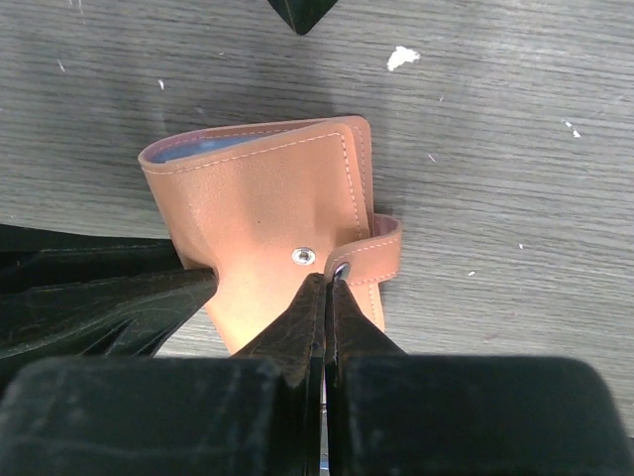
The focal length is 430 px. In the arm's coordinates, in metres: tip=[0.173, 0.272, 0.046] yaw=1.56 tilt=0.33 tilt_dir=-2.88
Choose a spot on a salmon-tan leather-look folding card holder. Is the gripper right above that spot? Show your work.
Salmon-tan leather-look folding card holder: at (261, 187)
Where the gripper would land: (331, 258)
Error right in the image ≈ -0.023 m
Error up in the image ≈ 0.033 m
Image right, in the arm's axes = (cos(yaw), sin(yaw)) = (cos(1.56), sin(1.56)) = (0.011, 1.000)
Image up, in the arm's axes = (-sin(yaw), cos(yaw)) = (-1.000, 0.011)
Move = error right × image right + error up × image up = -0.023 × (0.011, 1.000) + 0.033 × (-1.000, 0.011) = (-0.033, -0.023) m
Goal = tip + move = (0.173, 0.272) + (-0.033, -0.023) = (0.140, 0.249) m
Length of the move = √((-0.033)² + (-0.023)²) = 0.040 m
Lined up (within 0.02 m)? 0.040 ≥ 0.02, so no
